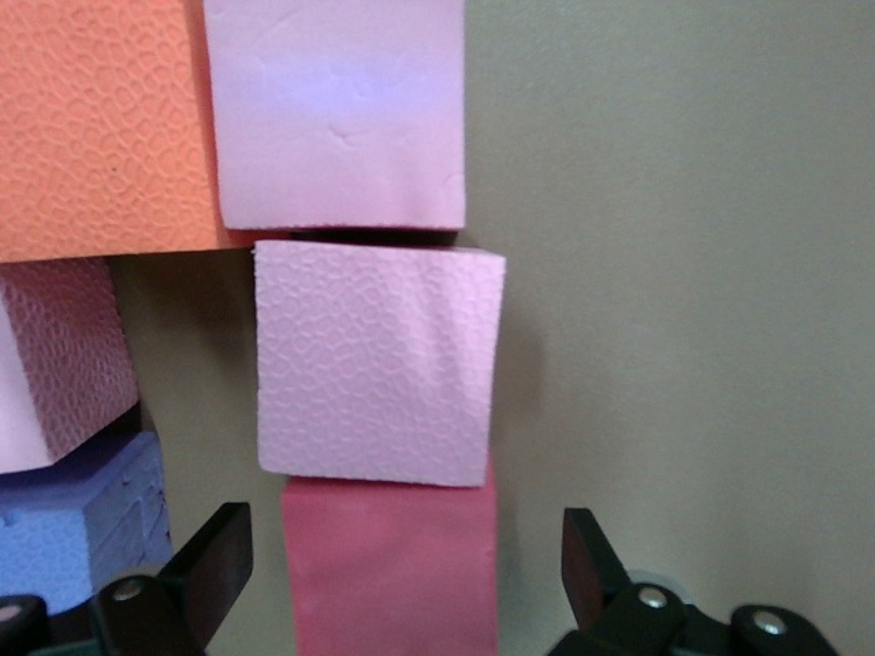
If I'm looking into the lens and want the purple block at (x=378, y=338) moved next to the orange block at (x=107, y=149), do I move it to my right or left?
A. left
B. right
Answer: B
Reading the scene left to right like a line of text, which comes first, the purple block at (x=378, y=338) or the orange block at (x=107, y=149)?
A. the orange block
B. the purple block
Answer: A
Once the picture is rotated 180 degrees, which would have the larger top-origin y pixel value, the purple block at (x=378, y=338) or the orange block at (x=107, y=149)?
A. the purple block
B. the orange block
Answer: B
